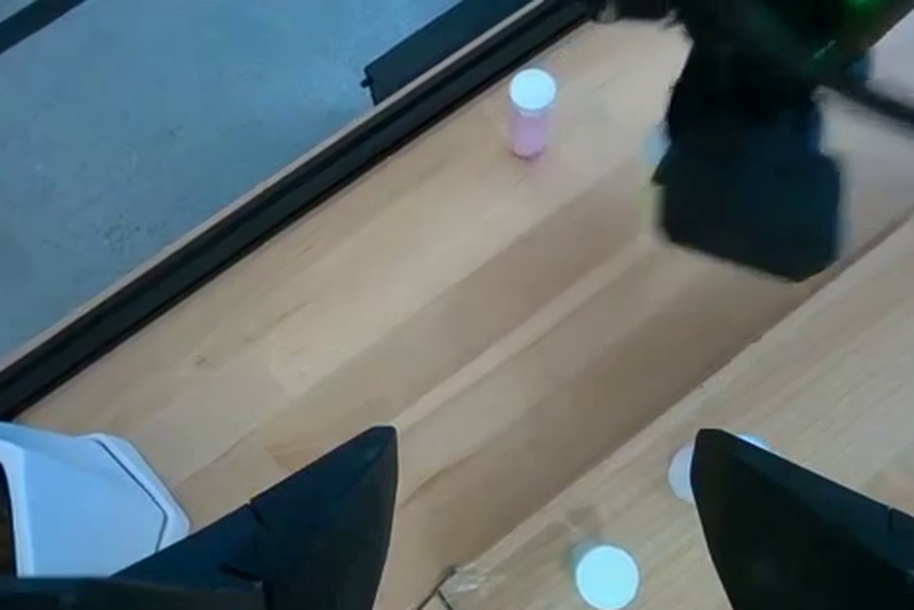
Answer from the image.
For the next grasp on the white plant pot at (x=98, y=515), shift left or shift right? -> Left.
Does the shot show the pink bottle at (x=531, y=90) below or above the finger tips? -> Above.
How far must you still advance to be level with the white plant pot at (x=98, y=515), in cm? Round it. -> 15 cm.
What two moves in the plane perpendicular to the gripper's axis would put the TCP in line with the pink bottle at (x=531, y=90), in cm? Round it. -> 1 cm right / 8 cm up.
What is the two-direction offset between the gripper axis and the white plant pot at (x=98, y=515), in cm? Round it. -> 19 cm left / 11 cm down.
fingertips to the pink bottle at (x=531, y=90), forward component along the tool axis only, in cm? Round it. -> 31 cm.
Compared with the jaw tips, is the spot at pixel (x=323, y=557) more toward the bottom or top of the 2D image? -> Bottom.
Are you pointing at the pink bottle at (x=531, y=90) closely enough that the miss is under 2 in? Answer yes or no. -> No.
